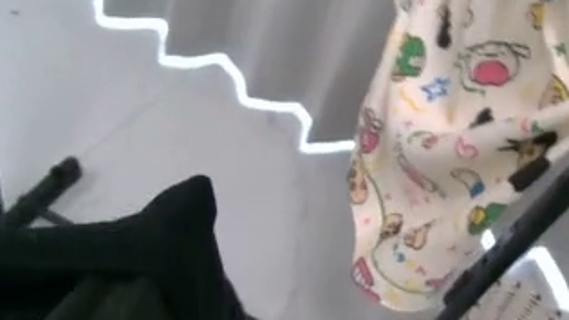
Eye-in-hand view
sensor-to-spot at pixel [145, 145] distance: 4 feet.
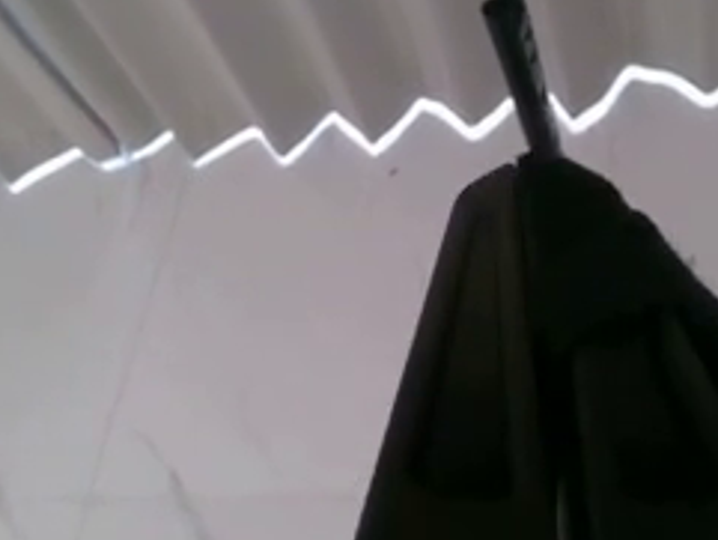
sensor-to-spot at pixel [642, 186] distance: 5 feet.
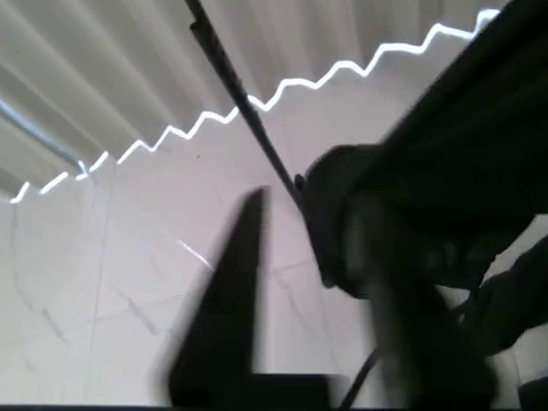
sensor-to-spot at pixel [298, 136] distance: 4 feet.
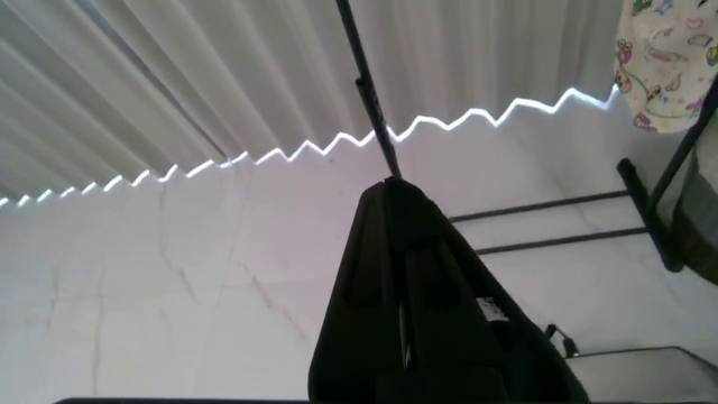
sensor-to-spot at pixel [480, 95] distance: 5 feet.
